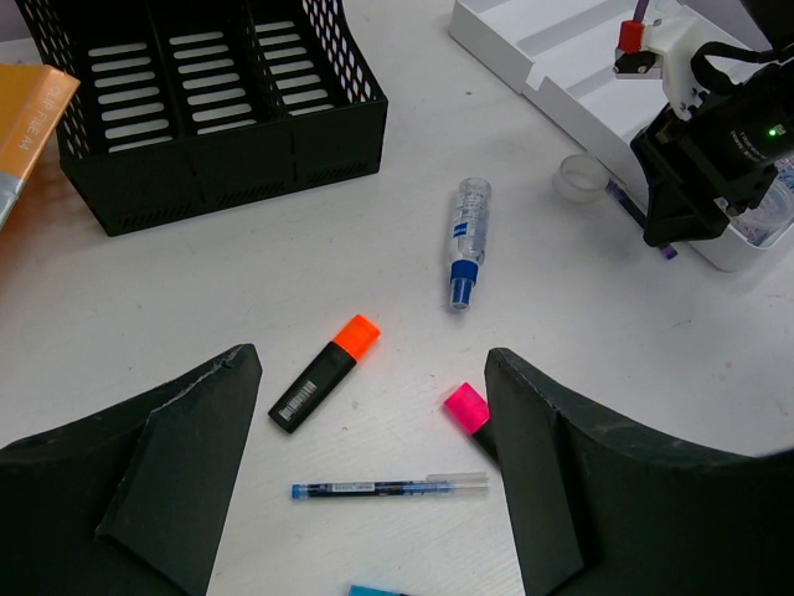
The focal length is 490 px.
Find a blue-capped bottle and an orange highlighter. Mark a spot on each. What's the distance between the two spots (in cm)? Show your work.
Blue-capped bottle: pixel (469, 224), depth ≈ 42.6 cm
Orange highlighter: pixel (338, 359), depth ≈ 37.2 cm
Offset across the image ≈ 15.6 cm
Depth offset = 42.6 - 37.2 = 5.4 cm
Total distance = √(offset across the image² + depth offset²) = √(15.6² + 5.4²) = 16.5 cm
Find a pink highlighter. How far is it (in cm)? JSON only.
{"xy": [467, 406], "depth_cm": 36.5}
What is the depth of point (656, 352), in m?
0.42
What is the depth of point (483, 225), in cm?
42.9
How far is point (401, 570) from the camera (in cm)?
32.7
